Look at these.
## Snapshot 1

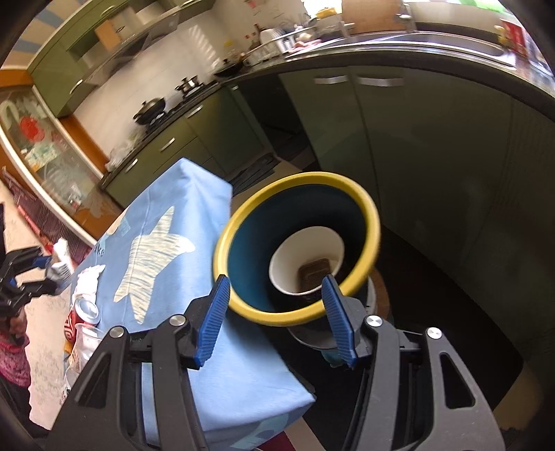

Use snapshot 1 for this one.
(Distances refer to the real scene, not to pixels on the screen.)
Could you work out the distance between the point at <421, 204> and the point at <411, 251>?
That's roughly 31.3cm.
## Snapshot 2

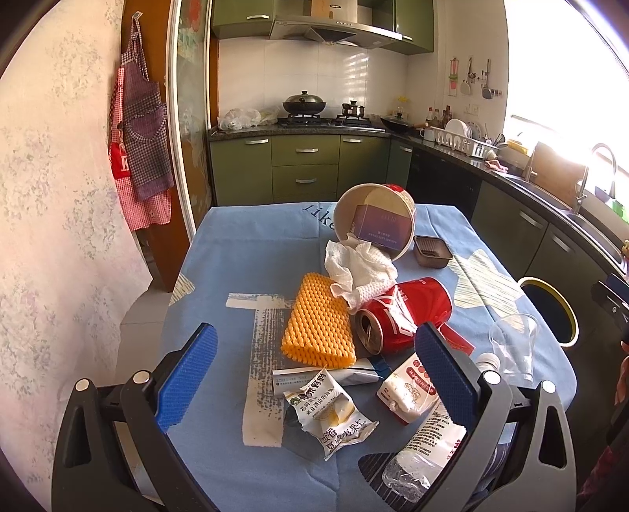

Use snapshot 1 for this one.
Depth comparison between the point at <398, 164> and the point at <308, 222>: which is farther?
The point at <398, 164> is farther.
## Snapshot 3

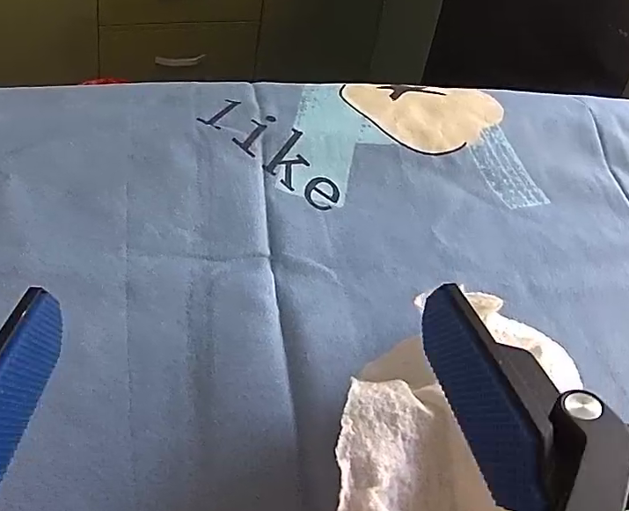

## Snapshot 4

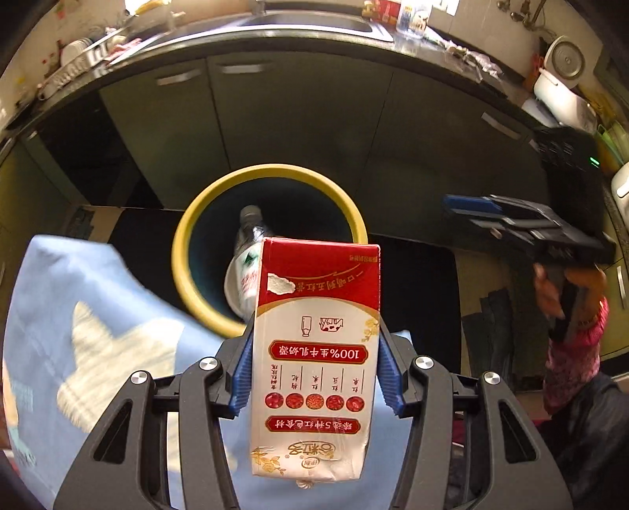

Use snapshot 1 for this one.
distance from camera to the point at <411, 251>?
The camera is 75.7cm from the point at <411, 251>.
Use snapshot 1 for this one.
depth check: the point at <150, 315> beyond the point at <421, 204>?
no
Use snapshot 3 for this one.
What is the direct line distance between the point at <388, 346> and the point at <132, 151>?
It's about 15.7cm.
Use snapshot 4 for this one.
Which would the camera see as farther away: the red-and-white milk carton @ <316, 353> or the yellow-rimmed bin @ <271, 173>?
My answer is the yellow-rimmed bin.
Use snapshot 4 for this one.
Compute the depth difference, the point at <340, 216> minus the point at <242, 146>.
-29.8cm.
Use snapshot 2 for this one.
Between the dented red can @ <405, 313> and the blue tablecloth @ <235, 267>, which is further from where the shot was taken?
Looks like the blue tablecloth.
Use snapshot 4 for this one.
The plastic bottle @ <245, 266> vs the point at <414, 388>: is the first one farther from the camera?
yes
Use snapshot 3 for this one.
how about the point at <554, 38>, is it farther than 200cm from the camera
no
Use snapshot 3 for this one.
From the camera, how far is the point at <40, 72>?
It's roughly 126.5cm from the lens.
